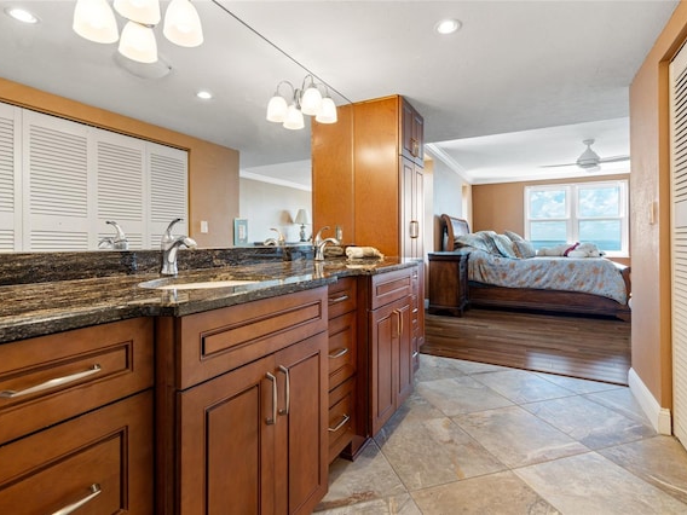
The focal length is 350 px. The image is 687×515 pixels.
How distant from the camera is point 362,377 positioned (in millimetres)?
1632

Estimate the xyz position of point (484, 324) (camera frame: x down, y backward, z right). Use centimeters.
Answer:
(79, -409, 166)

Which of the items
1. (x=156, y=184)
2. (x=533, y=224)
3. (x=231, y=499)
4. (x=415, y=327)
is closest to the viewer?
(x=231, y=499)

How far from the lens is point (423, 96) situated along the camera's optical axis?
274 cm

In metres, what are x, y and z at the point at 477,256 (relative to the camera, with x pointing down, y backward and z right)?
(-0.01, -4.95, 1.91)

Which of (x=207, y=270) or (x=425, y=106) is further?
(x=425, y=106)

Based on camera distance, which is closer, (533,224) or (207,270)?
(207,270)

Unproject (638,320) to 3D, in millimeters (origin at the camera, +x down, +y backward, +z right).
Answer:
(409, -2209, 1896)

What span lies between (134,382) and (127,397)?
0.03m

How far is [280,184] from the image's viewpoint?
2129 millimetres

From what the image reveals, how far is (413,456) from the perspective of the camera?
164cm

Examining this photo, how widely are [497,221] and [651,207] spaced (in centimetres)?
611

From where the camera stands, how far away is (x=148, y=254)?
1.42 meters

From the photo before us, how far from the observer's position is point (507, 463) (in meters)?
1.57

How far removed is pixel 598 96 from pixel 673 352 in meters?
2.00

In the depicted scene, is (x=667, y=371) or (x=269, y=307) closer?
(x=269, y=307)

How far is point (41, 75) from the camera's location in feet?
3.92

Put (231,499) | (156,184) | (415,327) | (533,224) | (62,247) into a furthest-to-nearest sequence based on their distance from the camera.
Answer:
(533,224) → (415,327) → (156,184) → (62,247) → (231,499)

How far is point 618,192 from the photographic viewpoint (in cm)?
678

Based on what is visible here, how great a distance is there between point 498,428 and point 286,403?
4.58 ft

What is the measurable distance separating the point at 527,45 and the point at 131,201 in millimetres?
2237

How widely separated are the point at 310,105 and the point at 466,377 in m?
2.17

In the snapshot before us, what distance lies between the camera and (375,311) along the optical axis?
5.46ft
